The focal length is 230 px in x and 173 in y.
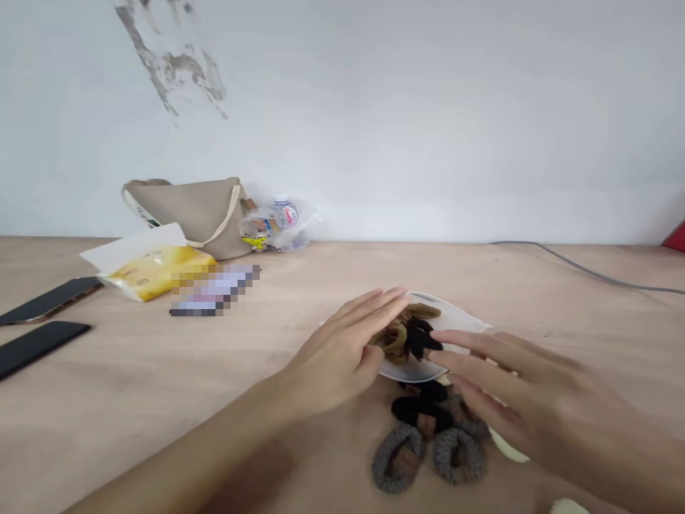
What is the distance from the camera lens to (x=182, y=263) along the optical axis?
46.5 cm

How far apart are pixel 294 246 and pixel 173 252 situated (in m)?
0.24

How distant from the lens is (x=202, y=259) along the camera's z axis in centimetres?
50.3

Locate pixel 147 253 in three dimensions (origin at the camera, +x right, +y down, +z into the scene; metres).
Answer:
(-0.366, -0.009, 0.466)

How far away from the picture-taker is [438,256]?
475 mm

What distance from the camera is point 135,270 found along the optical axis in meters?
0.43

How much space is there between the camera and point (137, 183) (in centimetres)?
52.1

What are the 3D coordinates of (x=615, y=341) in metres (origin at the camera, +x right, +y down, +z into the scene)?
(0.335, 0.138, 0.245)

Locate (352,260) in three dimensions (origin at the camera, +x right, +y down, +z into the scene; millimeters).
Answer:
(24, 11, 484)

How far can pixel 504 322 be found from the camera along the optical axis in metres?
0.30

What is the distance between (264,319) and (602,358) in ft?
1.40

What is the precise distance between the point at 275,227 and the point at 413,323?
0.45m

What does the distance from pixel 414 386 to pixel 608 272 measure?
0.52 metres

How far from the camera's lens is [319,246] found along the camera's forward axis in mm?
602

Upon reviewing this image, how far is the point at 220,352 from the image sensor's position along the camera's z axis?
0.31 meters

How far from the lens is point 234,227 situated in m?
0.53
